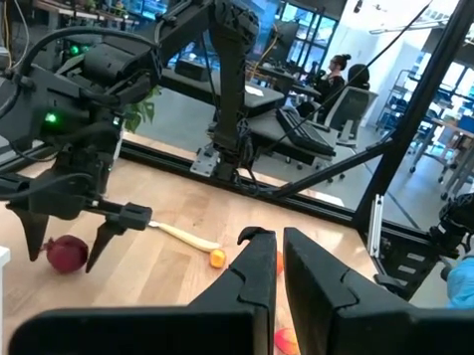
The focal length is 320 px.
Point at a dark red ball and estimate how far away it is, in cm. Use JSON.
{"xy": [67, 249], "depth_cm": 40.1}
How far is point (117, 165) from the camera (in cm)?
72.3
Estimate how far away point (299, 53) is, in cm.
455.0
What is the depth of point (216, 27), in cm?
51.0
